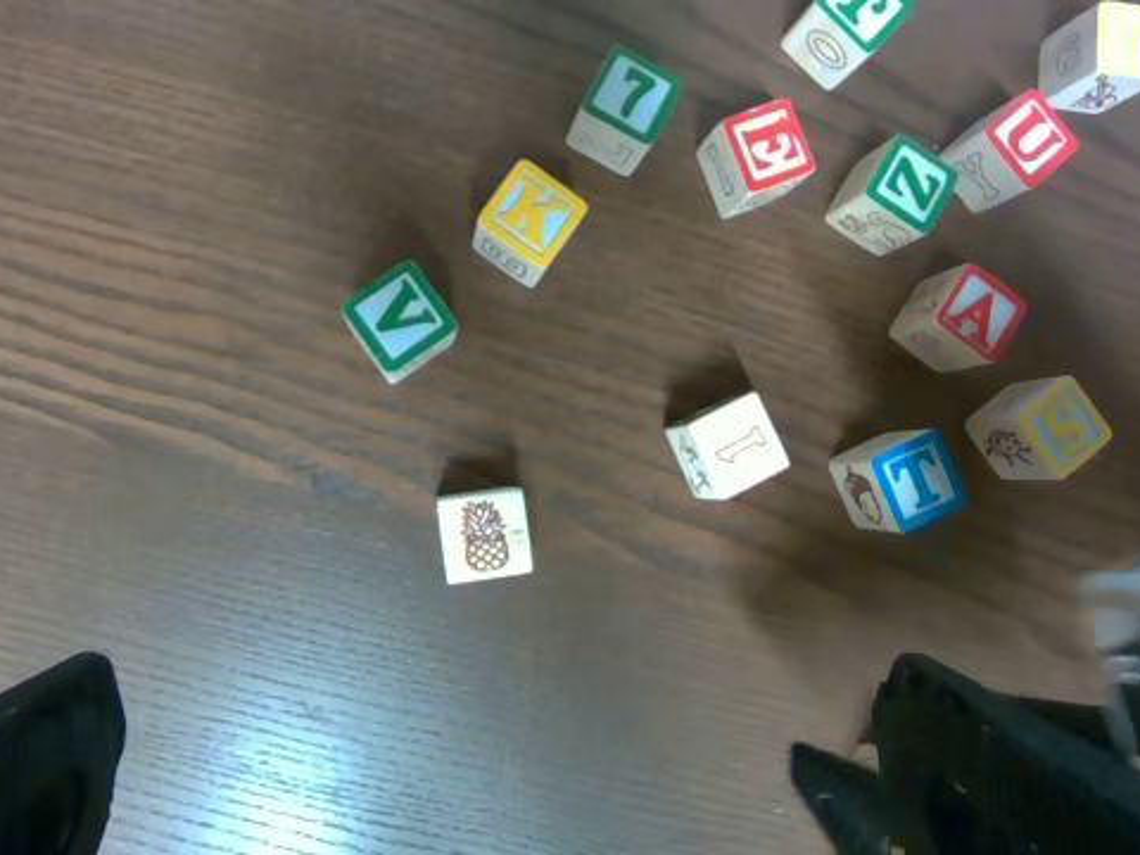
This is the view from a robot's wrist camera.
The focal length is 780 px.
Question: Quick check: width of the yellow block near (530, 214)?
Answer: approx. 30 millimeters

Question: is the white picture cube near (727, 442) over 73 millimeters wide
Answer: no

